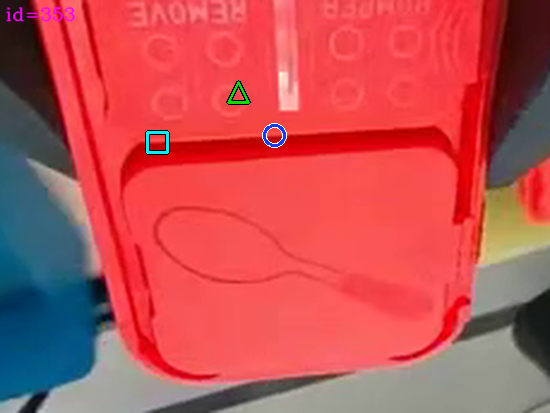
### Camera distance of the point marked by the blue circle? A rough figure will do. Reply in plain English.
The distance from the camera to the point marked by the blue circle is 0.08m.

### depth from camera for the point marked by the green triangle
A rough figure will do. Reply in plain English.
From where the picture was taken, the point marked by the green triangle is about 0.08m away.

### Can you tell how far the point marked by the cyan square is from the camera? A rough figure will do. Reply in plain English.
From where the picture was taken, the point marked by the cyan square is about 0.09m away.

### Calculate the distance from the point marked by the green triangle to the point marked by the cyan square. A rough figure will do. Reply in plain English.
The point marked by the green triangle and the point marked by the cyan square sit about 0.01m from each other.

